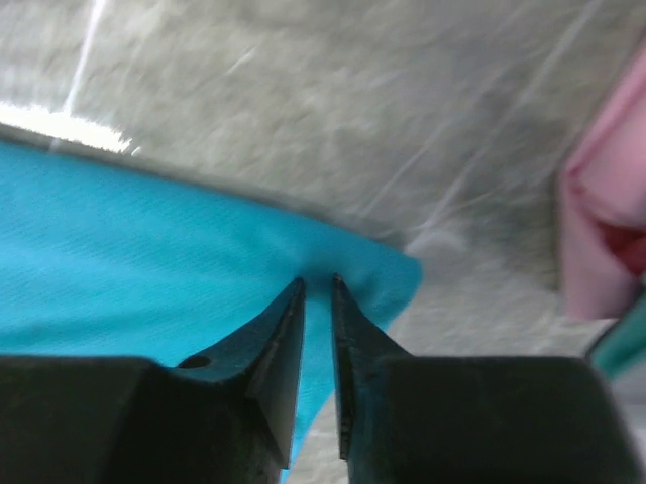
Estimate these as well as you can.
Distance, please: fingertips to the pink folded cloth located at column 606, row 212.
4.0 in
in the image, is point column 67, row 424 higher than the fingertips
no
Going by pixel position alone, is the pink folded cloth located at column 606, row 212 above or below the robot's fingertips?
above
